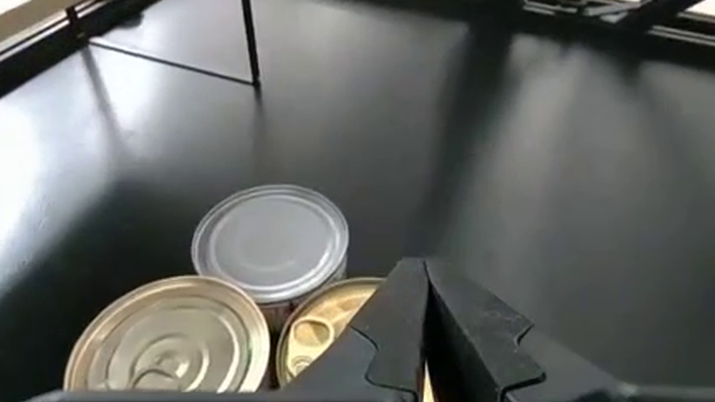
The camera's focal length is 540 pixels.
(1) Does the spot at <235, 88> appear closer to the camera than the spot at <427, 28> in this picture? Return a boolean.
Solution: True
(2) Taking 30 inches as the threshold, is the spot at <341, 20> beyond it from the camera? Return a boolean.
Solution: False
(3) How far does the camera sit from the spot at <232, 58>? I need it in inches. Reply in plain English.
Solution: The distance from the camera to the spot at <232, 58> comes out to 20.1 inches.
(4) How far away does the spot at <457, 248> sit from the point where this was shot? I need it in inches. Reply in plain English.
Solution: The spot at <457, 248> sits 13.3 inches from the camera.
